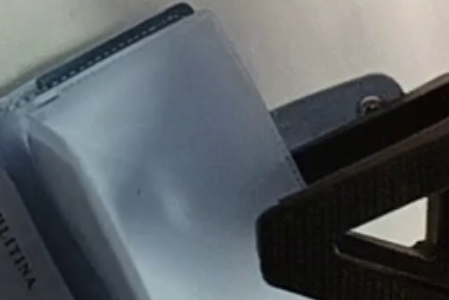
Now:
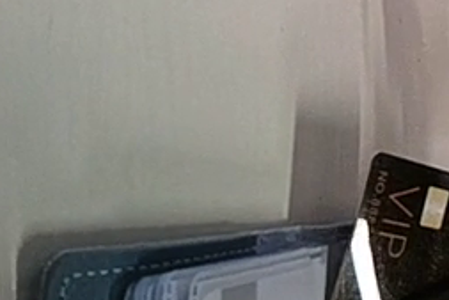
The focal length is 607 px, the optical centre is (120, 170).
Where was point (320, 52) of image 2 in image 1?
out of view
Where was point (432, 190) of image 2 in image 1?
moved
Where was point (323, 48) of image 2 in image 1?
out of view
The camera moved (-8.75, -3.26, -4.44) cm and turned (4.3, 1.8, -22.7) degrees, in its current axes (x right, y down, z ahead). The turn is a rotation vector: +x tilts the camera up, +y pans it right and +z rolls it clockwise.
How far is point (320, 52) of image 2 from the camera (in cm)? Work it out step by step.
In image 1: out of view, so can't triangulate
Depth ~ 16.1 cm
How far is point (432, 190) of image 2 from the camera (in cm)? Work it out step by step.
In image 1: it moved, so can't triangulate
Depth ~ 15.0 cm
